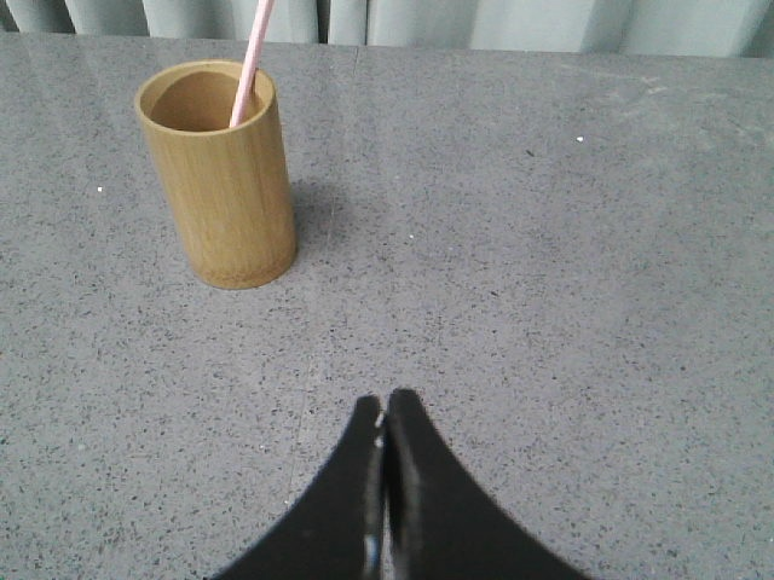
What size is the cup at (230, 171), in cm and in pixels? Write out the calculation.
True span ~ 14.6 cm
Edges: (193, 62), (267, 280)
Span in the image = sqrt((267 - 193)**2 + (280 - 62)**2) = 230 px
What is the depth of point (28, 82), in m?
0.591
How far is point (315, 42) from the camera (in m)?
0.657
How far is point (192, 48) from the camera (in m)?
0.644
